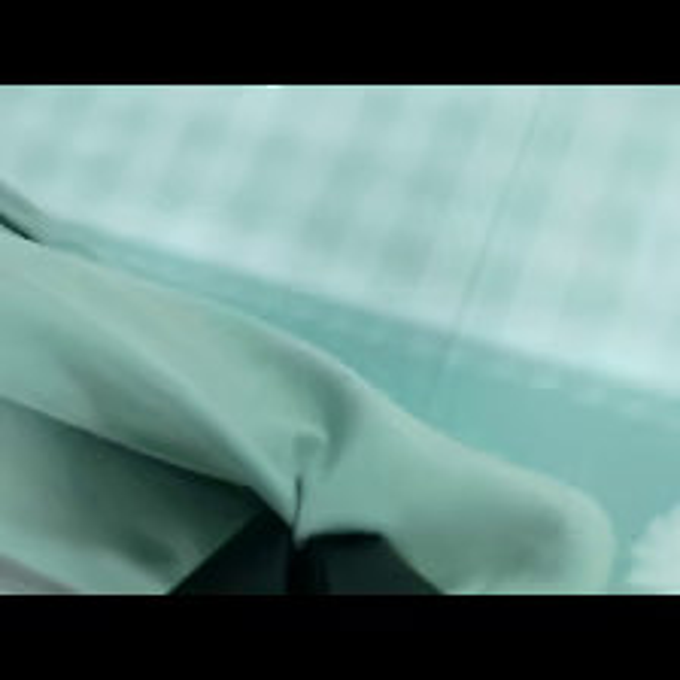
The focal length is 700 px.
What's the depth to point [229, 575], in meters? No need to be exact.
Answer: 0.14 m.
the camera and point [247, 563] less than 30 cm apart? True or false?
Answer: True.
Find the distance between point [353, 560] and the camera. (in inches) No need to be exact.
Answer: 6 in.
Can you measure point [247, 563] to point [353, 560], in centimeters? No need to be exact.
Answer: 2 cm.
